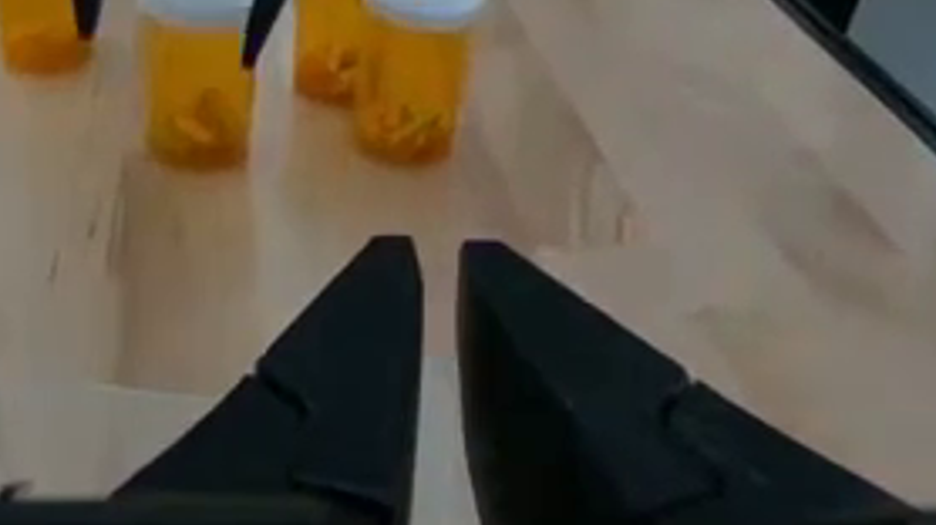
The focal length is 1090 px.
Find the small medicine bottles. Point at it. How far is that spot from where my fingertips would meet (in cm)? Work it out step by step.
Where the fingertips would meet: pixel (456, 302), depth ≈ 11.0 cm
Small medicine bottles: pixel (196, 58), depth ≈ 38.0 cm
Forward = object depth − fingertip depth = 38.0 − 11.0 = 27.0 cm
Right of the fingertips ≈ -6.5 cm
Down from the fingertips ≈ -3.8 cm
Distance = √(forward² + right² + down²) = √(27.0² + (-6.5)² + (-3.8)²) = 28.0 cm
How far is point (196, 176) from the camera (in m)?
0.404
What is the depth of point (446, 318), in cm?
35.0
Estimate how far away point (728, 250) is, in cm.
39.4
